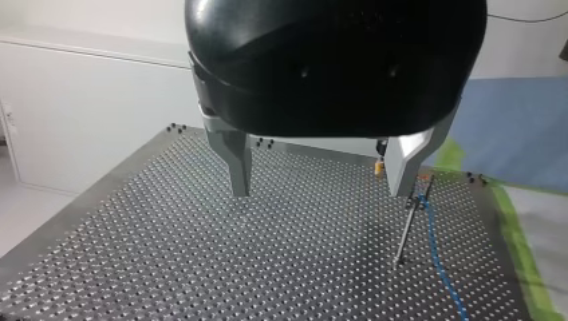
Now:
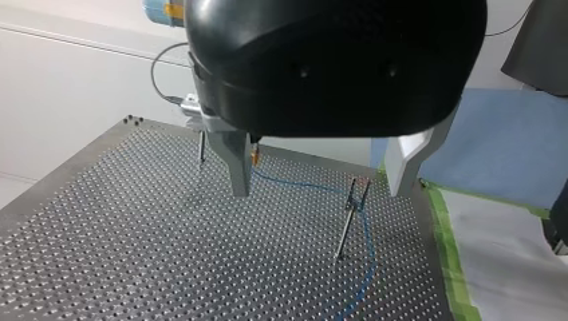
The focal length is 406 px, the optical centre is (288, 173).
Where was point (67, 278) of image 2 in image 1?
[116, 288]
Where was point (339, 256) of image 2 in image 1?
[399, 260]
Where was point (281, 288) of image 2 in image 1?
[339, 295]
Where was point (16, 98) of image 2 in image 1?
[64, 115]
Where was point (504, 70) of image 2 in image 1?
[563, 56]
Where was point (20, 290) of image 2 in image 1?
[69, 301]
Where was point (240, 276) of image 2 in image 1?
[293, 282]
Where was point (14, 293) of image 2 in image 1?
[63, 304]
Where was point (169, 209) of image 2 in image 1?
[216, 214]
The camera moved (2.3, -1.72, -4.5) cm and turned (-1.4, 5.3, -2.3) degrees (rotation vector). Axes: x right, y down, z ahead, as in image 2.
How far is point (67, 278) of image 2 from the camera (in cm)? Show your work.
Match in image 1: (116, 288)
Lens distortion: small
Without the rotation = (116, 288) rotated by (1.4, -5.3, 2.3) degrees = (67, 274)
Shift in y = 274 - 278 = -4 px, too small to triangulate
Depth by eye ≈ 59.8 cm
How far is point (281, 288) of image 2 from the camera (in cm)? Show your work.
Match in image 1: (339, 295)
Lens distortion: small
Without the rotation = (339, 295) rotated by (1.4, -5.3, 2.3) degrees = (296, 285)
Shift in x = 296 - 281 = 15 px
Pixels from centre = 296 - 288 = 8 px
Depth = (focal length * move right - pixels from centre * move ahead) / shift = (406 * 2.3 - 8 * (-4.5)) / 15 = (933.8 - (-36)) / 15 = 969.8 / 15 = 64.7 cm
